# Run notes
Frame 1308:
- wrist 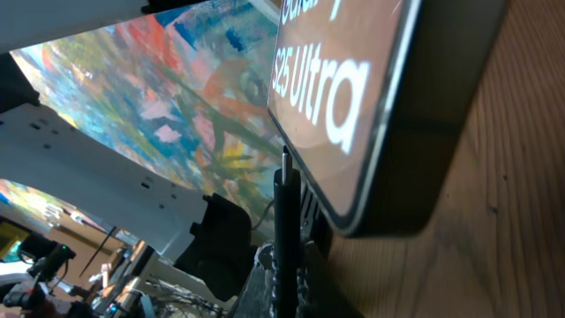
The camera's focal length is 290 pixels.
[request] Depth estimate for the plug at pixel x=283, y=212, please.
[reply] about 82 millimetres
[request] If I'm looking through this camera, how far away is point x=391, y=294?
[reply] about 268 millimetres
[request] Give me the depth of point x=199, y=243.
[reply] about 297 millimetres
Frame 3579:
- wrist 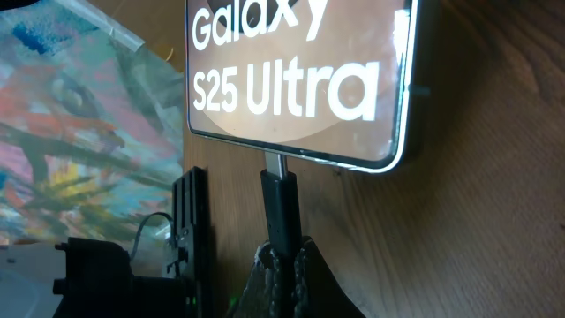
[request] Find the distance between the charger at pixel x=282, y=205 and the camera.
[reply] about 82 millimetres
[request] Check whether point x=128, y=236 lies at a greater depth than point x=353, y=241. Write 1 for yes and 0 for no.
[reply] 1
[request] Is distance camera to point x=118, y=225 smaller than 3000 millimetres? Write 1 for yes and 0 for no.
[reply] 1
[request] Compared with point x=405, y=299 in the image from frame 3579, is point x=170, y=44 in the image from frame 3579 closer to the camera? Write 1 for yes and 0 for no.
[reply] 0
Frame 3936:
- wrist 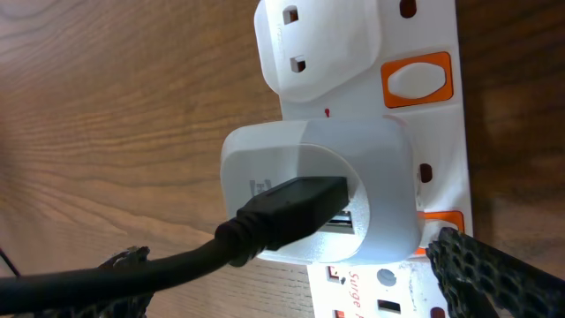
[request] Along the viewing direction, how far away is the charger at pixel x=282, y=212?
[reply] about 60 millimetres
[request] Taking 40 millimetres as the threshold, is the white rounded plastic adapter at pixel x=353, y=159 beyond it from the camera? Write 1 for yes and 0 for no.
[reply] 1
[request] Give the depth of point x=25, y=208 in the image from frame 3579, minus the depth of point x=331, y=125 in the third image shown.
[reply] 952 millimetres
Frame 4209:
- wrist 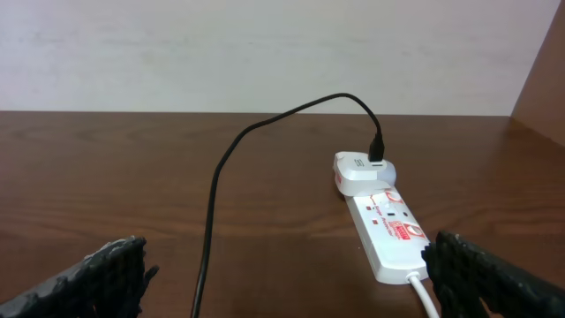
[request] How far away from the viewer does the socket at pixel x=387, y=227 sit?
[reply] about 305 millimetres
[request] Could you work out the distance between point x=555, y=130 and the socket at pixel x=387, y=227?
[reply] about 502 millimetres
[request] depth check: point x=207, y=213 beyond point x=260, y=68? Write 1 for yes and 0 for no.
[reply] 0
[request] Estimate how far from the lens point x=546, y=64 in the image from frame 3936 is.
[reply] about 96 millimetres
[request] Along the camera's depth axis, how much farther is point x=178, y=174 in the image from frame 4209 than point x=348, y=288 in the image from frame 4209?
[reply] about 152 millimetres
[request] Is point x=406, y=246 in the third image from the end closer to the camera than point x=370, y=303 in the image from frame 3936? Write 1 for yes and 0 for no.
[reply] 0
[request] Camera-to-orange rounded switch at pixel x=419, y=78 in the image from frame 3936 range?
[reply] about 96 millimetres
